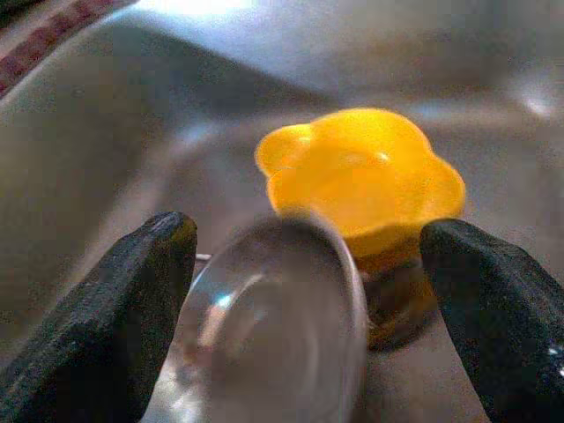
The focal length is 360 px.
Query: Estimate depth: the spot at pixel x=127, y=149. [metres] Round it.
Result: 0.34 m
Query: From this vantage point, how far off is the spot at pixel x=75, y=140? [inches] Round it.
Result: 12 in
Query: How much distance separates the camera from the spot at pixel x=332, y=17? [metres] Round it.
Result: 0.24 m
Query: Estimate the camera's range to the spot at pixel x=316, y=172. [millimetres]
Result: 264 mm
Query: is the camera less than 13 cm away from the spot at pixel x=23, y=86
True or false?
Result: False
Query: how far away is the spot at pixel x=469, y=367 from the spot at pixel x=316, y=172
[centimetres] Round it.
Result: 20 cm
